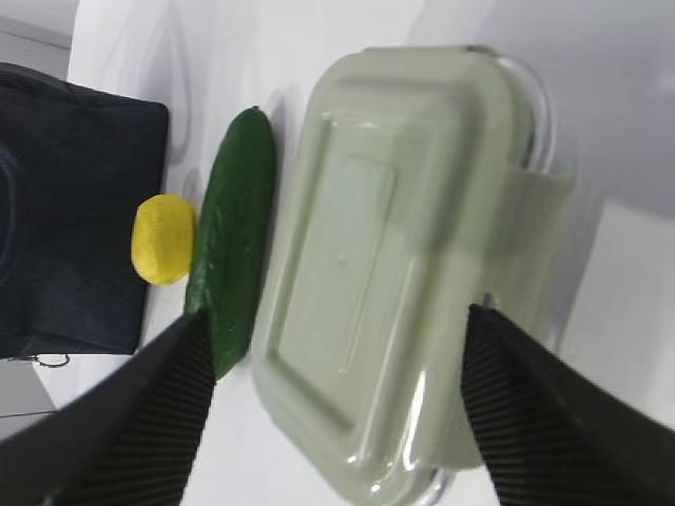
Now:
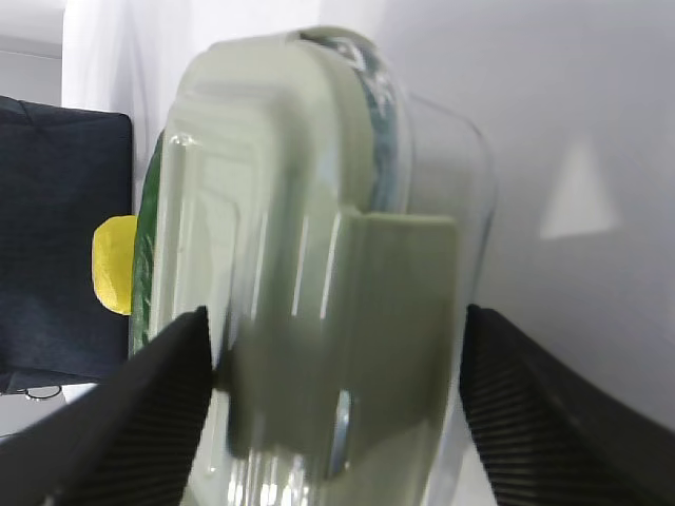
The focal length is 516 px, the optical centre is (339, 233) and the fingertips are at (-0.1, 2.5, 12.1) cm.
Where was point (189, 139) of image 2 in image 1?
[341, 119]
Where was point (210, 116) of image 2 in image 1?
[372, 98]
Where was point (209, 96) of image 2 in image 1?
[370, 87]
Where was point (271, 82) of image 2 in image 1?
[450, 80]
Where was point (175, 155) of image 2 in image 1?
[322, 131]
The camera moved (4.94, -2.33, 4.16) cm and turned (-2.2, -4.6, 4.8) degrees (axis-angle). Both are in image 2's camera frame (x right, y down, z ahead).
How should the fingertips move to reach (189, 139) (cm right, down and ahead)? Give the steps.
Same point in image 1: (341, 119)
Lens distortion: small
With the camera's turn undone = (341, 119) rotated by (2.2, 4.6, -4.8) degrees = (372, 96)
Parallax in x = 372 - 189 = 183 px
Pixels from centre = 372 - 339 = 33 px
Depth = (focal length * move right - pixels from centre * move ahead) / parallax = (516 * 4.94 - 33 * 4.16) / 183 = (2549.04 - 137.28) / 183 = 2411.76 / 183 = 13.2 cm
Right of the camera = (x - centre x) * depth / focal length = (189 - 339) * 13.2 / 516 = -3.8 cm
Down from the camera = (y - centre y) * depth / focal length = (139 - 233) * 13.2 / 516 = -2.4 cm
From the fingertips = (right, down, depth) - fingertips = (-3.8, -2.4, 13.2) - (-0.1, 2.5, 12.1) = (-3.7, -4.9, 1.1) cm
If I closed now, would that point be between the fingertips? no
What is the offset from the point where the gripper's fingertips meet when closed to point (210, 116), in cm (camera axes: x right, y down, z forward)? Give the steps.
Same point in image 1: (372, 98)
Lens distortion: small
With the camera's turn undone = (372, 98) rotated by (2.2, 4.6, -4.8) degrees = (402, 71)
Parallax in x = 402 - 210 = 192 px
Pixels from centre = 402 - 339 = 63 px
Depth = (focal length * move right - pixels from centre * move ahead) / parallax = (516 * 4.94 - 63 * 4.16) / 192 = (2549.04 - 262.08) / 192 = 2286.96 / 192 = 11.9 cm
Right of the camera = (x - centre x) * depth / focal length = (210 - 339) * 11.9 / 516 = -3.0 cm
Down from the camera = (y - centre y) * depth / focal length = (116 - 233) * 11.9 / 516 = -2.7 cm
From the fingertips = (right, down, depth) - fingertips = (-3.0, -2.7, 11.9) - (-0.1, 2.5, 12.1) = (-2.9, -5.2, -0.2) cm
If I closed now, would that point be between the fingertips? no
